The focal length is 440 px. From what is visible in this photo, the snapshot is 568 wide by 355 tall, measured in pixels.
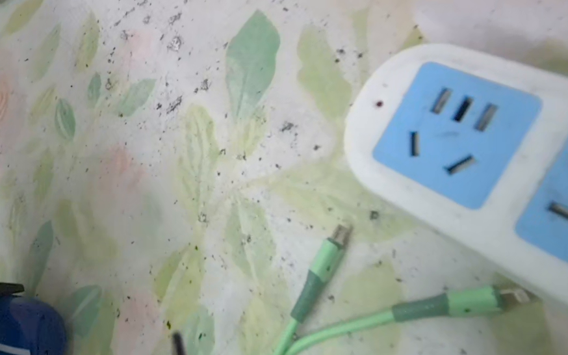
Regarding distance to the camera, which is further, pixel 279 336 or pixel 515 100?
pixel 279 336

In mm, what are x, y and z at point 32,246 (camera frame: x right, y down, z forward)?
(-169, 45, 268)

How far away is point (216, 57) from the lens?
0.229 metres

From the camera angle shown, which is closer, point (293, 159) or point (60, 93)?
point (293, 159)

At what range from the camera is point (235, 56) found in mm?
224

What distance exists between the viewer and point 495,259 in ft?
0.457

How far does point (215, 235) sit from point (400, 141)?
9.6 centimetres

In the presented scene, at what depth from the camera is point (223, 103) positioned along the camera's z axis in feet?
0.728

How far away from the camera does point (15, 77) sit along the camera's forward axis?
1.038 ft

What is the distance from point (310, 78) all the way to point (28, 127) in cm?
22.2

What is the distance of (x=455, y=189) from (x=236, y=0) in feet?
0.478

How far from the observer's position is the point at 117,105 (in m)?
0.257

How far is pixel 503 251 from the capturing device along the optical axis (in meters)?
0.139

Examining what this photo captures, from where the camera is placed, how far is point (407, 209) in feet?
0.495

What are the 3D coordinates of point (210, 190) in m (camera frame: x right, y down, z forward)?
(-0.038, 0.006, 0.216)

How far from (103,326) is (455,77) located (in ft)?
0.655

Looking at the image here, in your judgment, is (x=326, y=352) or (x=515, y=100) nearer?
(x=515, y=100)

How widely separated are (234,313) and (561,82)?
13.9cm

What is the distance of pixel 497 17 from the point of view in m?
0.178

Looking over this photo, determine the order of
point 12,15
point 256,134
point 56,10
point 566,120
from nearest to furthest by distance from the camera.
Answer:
point 566,120
point 256,134
point 56,10
point 12,15

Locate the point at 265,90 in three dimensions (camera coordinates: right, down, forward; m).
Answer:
(-0.011, -0.039, 0.212)

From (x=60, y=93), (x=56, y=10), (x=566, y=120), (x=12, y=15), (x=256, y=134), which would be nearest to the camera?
(x=566, y=120)

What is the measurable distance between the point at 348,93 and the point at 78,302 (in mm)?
184
